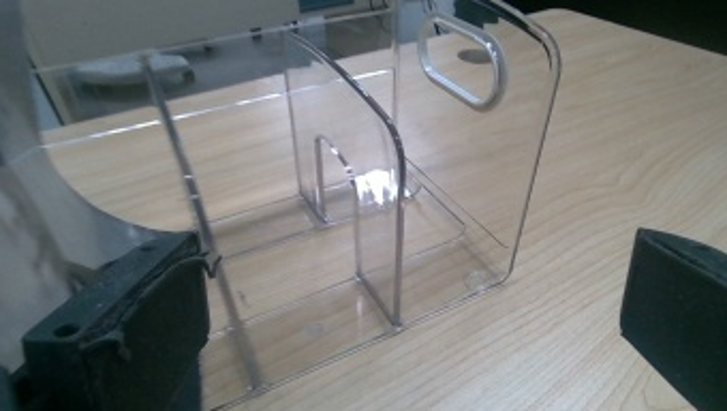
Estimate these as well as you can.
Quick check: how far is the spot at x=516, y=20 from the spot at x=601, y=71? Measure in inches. Around 15.4in, point to point.
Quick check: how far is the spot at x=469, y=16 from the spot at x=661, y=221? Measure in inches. Around 8.2in, point to point.
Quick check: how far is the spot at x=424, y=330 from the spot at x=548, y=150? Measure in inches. Around 8.9in, point to point.
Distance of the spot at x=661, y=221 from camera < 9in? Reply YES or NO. NO
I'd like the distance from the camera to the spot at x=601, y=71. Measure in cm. Approximately 53.6cm.
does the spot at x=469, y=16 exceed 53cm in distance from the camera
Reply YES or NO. NO
